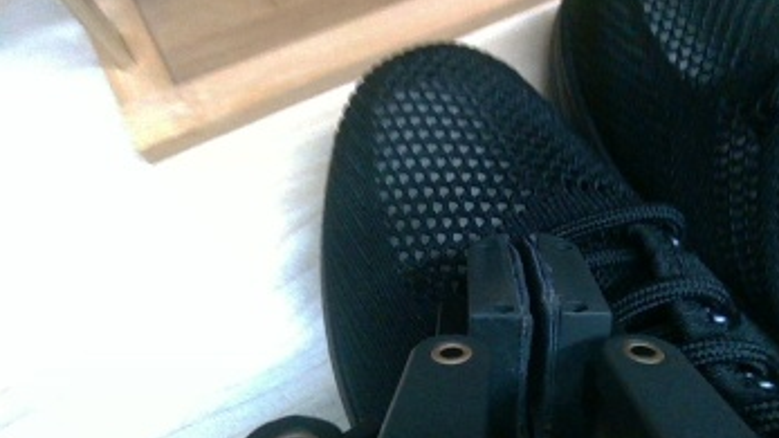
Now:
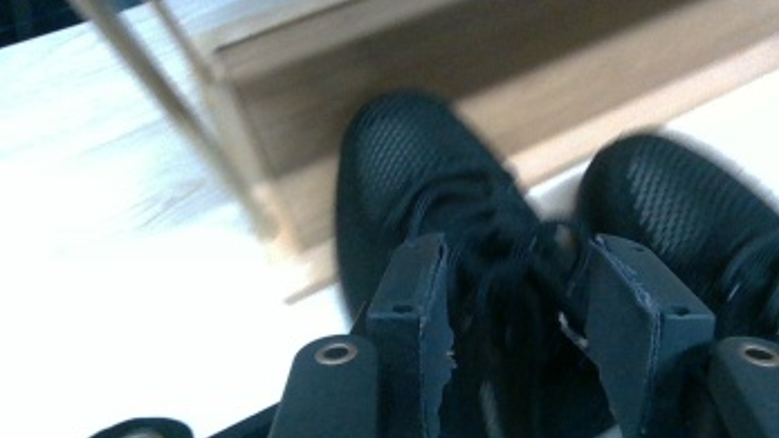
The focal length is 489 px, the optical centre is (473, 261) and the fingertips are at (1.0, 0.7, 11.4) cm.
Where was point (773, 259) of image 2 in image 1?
out of view
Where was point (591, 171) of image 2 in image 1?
[571, 2]
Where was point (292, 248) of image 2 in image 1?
[156, 82]
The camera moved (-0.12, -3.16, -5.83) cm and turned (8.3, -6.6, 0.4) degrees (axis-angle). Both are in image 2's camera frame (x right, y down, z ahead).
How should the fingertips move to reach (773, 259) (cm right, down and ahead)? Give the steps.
Match in image 1: out of view, so can't triangulate
Depth: about 17.2 cm
Right of the camera = (x - centre x) * depth / focal length = (773 - 473) * 17.2 / 489 = 10.6 cm
Down from the camera = (y - centre y) * depth / focal length = (259 - 261) * 17.2 / 489 = -0.1 cm
From the fingertips = (right, down, depth) - fingertips = (10.6, -0.1, 17.2) - (1.0, 0.7, 11.4) = (9.6, -0.8, 5.8) cm
If I closed now, would that point be between the fingertips? no
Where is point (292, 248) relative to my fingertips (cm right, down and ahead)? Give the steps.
Match in image 1: (156, 82)
Lens distortion: small
Corrected for the turn = (156, 82) rotated by (-8.3, 6.6, -0.4) degrees = (240, 169)
Disparity in y = 169 - 248 = -79 px
Pixels from centre = 169 - 261 = -92 px
Depth = (focal length * move down - pixels from centre * move ahead) / disparity = (489 * (-3.16) - (-92) * (-5.83)) / (-79) = (-1545.24 - 536.36) / (-79) = -2081.6 / (-79) = 26.3 cm
Right of the camera = (x - centre x) * depth / focal length = (292 - 473) * 26.3 / 489 = -9.7 cm
Down from the camera = (y - centre y) * depth / focal length = (248 - 261) * 26.3 / 489 = -0.7 cm
From the fingertips = (right, down, depth) - fingertips = (-9.7, -0.7, 26.3) - (1.0, 0.7, 11.4) = (-10.7, -1.4, 14.9) cm
If I closed now, would that point be between the fingertips? no
